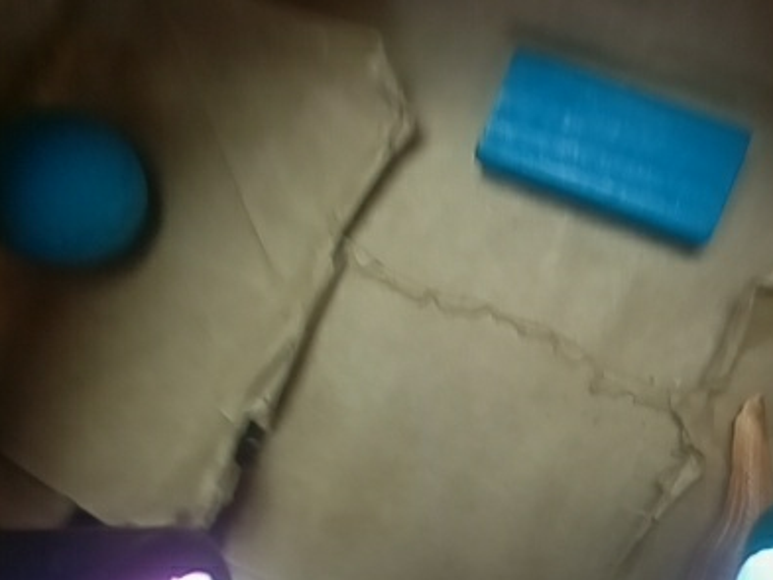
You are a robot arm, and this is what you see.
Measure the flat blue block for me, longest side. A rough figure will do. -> around 6cm
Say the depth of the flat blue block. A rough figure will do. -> around 16cm
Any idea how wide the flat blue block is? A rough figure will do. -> around 3cm
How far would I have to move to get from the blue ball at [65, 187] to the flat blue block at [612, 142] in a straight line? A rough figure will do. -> around 14cm
